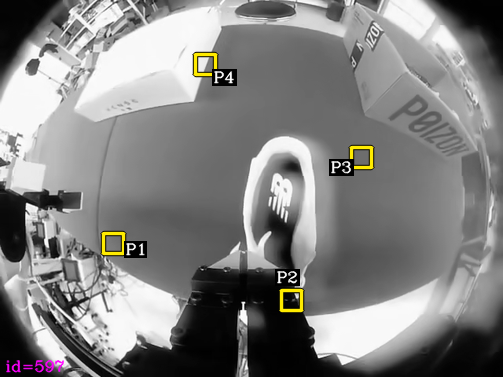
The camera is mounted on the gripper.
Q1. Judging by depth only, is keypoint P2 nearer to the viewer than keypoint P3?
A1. yes

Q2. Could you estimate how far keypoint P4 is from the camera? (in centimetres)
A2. 28.6

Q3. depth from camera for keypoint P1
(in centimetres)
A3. 29.0

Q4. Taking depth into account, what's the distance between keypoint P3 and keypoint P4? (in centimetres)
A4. 37.6

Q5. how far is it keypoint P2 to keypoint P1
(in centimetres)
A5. 41.6

